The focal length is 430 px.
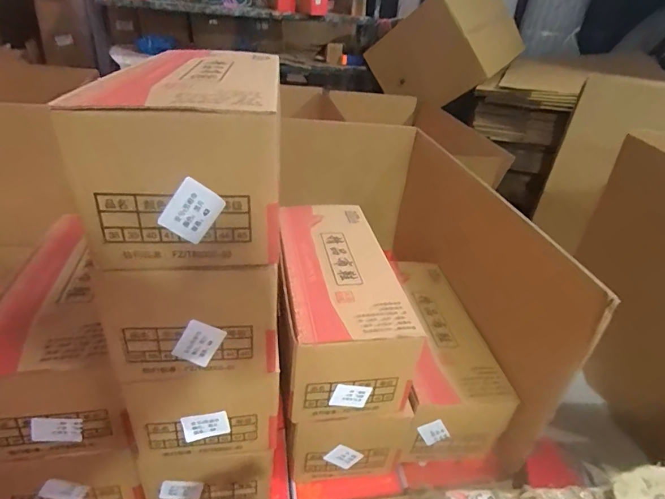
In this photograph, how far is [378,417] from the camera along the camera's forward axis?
47.3 centimetres

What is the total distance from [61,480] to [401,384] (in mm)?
352

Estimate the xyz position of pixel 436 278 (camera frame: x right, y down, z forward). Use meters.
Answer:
(0.178, 0.049, 0.726)

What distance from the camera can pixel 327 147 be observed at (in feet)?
2.76

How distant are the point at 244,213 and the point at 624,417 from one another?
1.11 meters

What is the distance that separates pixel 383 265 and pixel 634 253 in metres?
0.83

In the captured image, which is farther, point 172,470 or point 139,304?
point 172,470

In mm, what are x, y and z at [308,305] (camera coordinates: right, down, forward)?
(-25, 59, 448)

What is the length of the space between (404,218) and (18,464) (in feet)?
2.59

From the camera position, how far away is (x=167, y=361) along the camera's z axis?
0.34 m

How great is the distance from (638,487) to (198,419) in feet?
1.62

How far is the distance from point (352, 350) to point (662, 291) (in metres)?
0.95

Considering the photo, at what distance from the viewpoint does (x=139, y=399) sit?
0.37m

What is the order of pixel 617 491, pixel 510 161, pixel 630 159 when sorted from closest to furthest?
pixel 617 491, pixel 630 159, pixel 510 161

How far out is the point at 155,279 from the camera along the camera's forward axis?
0.31 meters

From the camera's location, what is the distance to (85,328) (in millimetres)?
395

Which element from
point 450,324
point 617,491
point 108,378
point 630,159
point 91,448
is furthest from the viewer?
point 630,159

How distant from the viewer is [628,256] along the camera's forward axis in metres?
1.04

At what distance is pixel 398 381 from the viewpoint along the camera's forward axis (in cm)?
45.0

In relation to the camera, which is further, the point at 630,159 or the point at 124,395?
the point at 630,159

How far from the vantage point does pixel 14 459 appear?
1.296ft

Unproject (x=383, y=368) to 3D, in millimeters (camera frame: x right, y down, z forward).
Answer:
(52, 121, 435)

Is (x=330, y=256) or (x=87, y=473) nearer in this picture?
(x=87, y=473)
